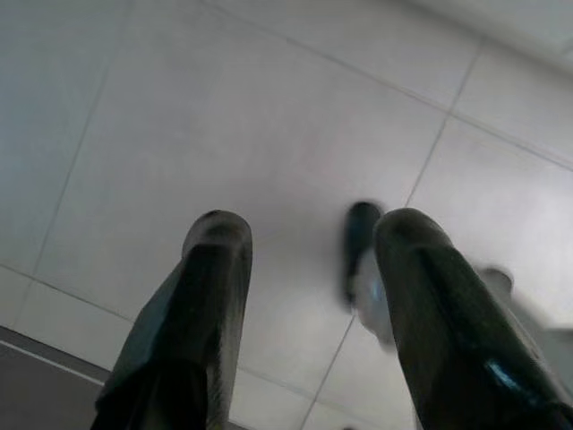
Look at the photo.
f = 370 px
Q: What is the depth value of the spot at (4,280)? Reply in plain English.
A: In this image, the depth of the spot at (4,280) is roughly 69 cm.
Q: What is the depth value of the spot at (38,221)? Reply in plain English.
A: In this image, the depth of the spot at (38,221) is roughly 67 cm.
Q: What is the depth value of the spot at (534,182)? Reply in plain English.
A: In this image, the depth of the spot at (534,182) is roughly 61 cm.
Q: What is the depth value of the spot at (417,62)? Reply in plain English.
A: In this image, the depth of the spot at (417,62) is roughly 60 cm.
